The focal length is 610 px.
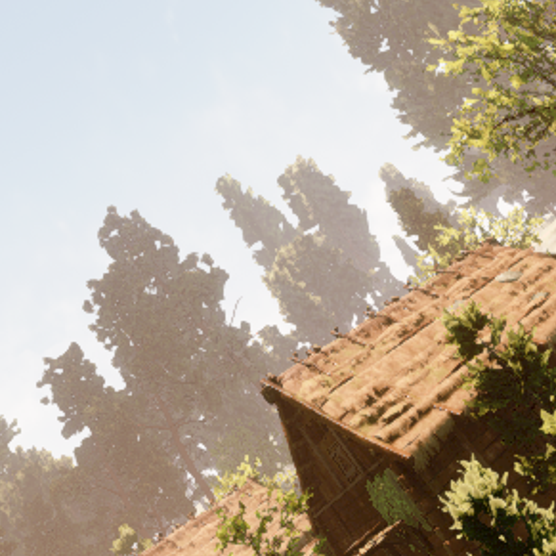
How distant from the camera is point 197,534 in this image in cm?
3698

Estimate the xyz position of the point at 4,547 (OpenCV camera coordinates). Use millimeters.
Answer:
(-27845, 27110, 66794)

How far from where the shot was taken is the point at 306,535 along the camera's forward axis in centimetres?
3612

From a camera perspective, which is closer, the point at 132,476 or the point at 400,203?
the point at 400,203

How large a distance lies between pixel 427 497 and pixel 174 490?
5876cm

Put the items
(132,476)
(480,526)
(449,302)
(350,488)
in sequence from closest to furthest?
(480,526) < (350,488) < (449,302) < (132,476)

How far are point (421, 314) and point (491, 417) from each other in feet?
18.0

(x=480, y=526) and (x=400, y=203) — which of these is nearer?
(x=480, y=526)

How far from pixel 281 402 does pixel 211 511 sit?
20.3 metres

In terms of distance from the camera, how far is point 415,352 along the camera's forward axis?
67.8 ft

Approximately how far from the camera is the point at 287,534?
19.0 m

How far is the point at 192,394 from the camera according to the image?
79224 mm

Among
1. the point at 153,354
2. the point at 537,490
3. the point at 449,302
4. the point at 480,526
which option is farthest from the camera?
the point at 153,354

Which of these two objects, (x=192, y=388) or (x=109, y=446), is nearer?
(x=109, y=446)

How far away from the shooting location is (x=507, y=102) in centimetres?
2349

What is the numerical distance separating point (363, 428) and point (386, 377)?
255cm

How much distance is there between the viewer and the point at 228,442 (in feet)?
260

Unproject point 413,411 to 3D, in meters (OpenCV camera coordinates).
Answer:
(3.88, 3.68, 17.70)

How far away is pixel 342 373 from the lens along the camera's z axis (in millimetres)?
20779

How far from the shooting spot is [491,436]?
58.1 ft

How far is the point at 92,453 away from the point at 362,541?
66179mm

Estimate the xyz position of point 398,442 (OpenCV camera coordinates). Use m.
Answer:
(3.29, 4.33, 16.98)

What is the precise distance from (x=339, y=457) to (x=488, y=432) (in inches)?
204
